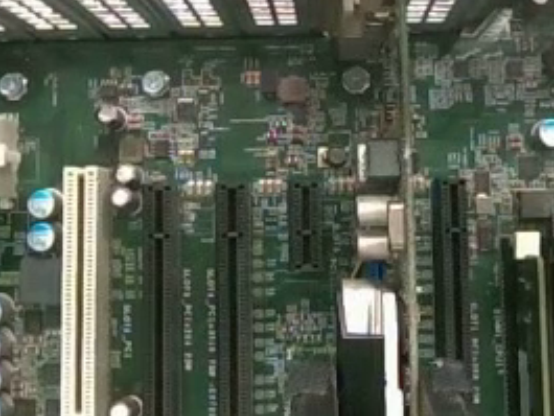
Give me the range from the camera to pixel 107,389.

9 in or so.

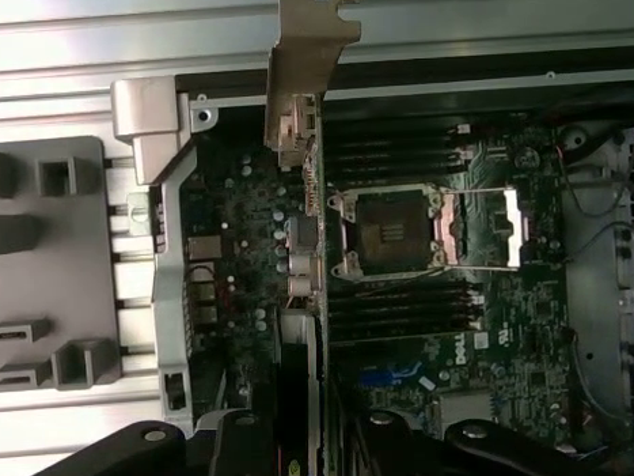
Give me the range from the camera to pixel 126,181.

17 in or so.

